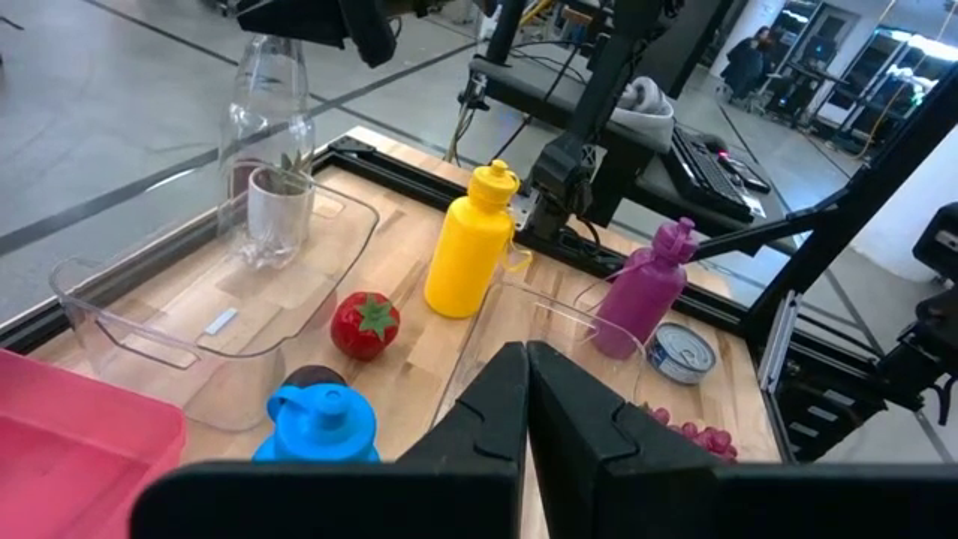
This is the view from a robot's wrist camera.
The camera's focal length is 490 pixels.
Q1. Tracing a straight line with your finger from the cap near <494, 184> toward the blue bottle near <321, 413>, do you move right or left?
[A] left
[B] right
A1. [A]

Q2. Suppose a leash fixed at the camera lets a toy go as far as the blue bottle near <321, 413> at most. Could the toy get to the cap near <494, 184>?
[A] no
[B] yes
A2. [A]

Q3. Camera's view: is leftward or rightward the way to push the cap near <494, 184> so it ends up touching the blue bottle near <321, 413>?
[A] leftward
[B] rightward
A3. [A]

